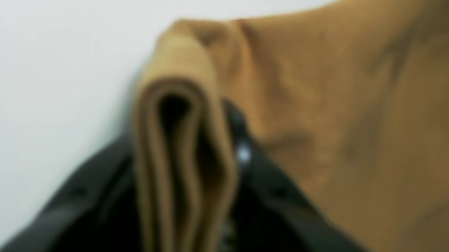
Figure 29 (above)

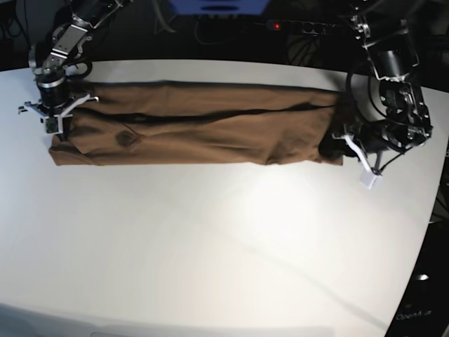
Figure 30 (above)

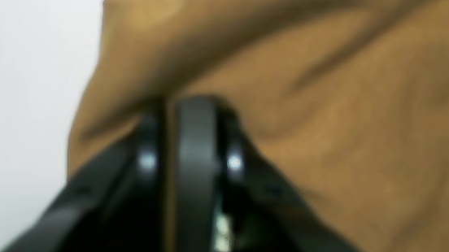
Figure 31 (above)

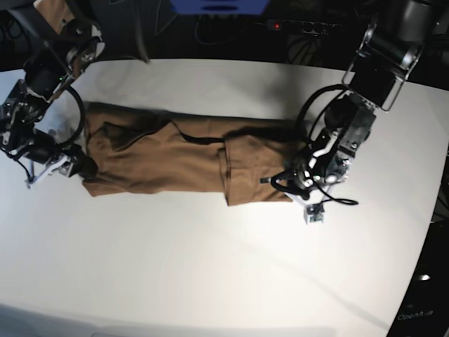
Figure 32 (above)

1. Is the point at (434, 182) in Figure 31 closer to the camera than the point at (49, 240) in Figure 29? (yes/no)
No.
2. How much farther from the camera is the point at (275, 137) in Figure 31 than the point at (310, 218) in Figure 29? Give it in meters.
0.048 m.
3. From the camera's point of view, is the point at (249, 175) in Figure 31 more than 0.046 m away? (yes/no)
Yes.
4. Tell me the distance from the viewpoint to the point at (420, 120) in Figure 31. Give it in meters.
Approx. 0.140 m.
